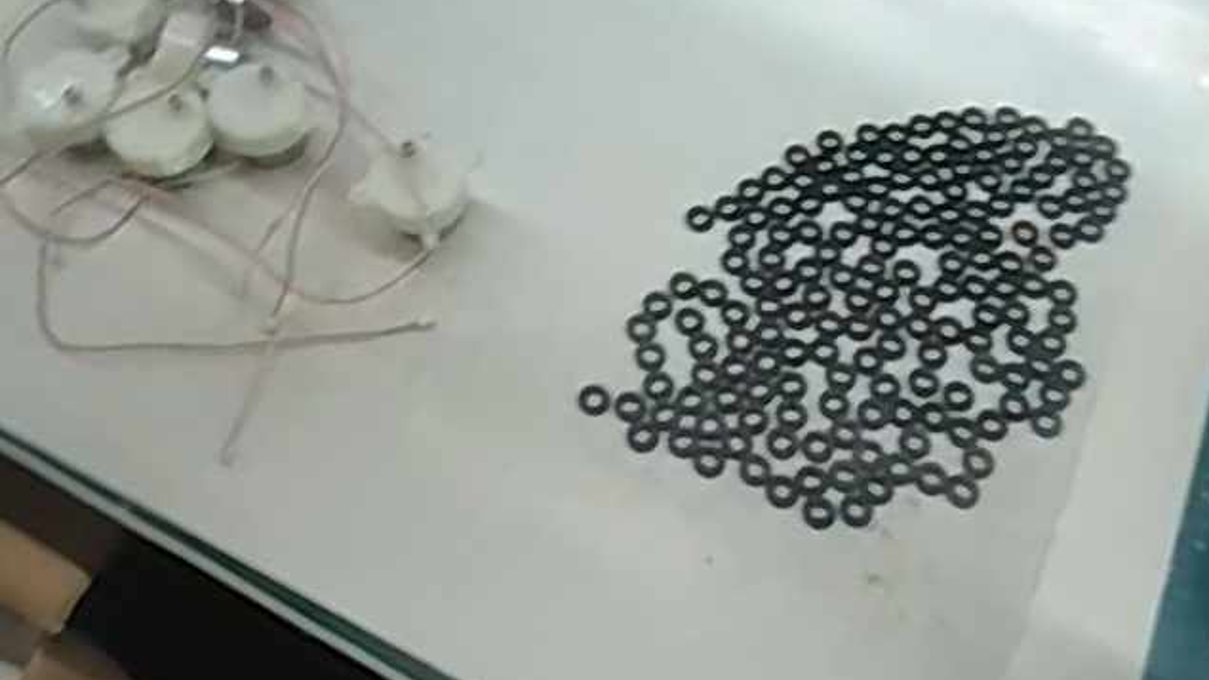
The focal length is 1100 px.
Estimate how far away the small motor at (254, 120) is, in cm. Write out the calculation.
Edge pixels: (206, 112), (317, 112)
Physical size ≈ 3.9 cm
Size in pixels = 317 - 206 = 111 px
Depth = focal length · physical size / size in pixels = 1100 · 3.9 / 111 = 38.6 cm
